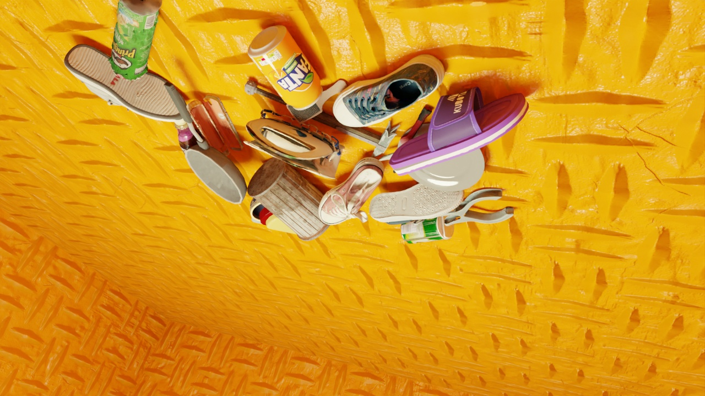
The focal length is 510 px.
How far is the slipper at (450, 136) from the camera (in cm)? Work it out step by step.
Edges: (393, 153), (528, 107)
Actual span parallel to the image plane: about 24.6 cm
Span in pixels = sqrt((528 - 393)^2 + (153 - 107)^2) = 143 px
Distance = focal length * actual span / span in pixels = 510 * 24.6 / 143 = 87.7 cm
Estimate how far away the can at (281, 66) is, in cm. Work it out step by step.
Edges: (260, 32), (313, 103)
Actual span parallel to the image plane: about 15.9 cm
Span in pixels = sqrt((313 - 260)^2 + (103 - 32)^2) = 89 px
Distance = focal length * actual span / span in pixels = 510 * 15.9 / 89 = 91.1 cm
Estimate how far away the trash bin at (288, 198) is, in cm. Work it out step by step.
Edges: (257, 169), (327, 229)
Actual span parallel to the image plane: about 23.0 cm
Span in pixels = sqrt((327 - 257)^2 + (229 - 169)^2) = 92 px
Distance = focal length * actual span / span in pixels = 510 * 23.0 / 92 = 127.5 cm
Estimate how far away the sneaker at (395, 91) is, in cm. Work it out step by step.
Edges: (333, 115), (444, 69)
Actual span parallel to the image plane: about 21.0 cm
Span in pixels = sqrt((444 - 333)^2 + (115 - 69)^2) = 120 px
Distance = focal length * actual span / span in pixels = 510 * 21.0 / 120 = 89.2 cm
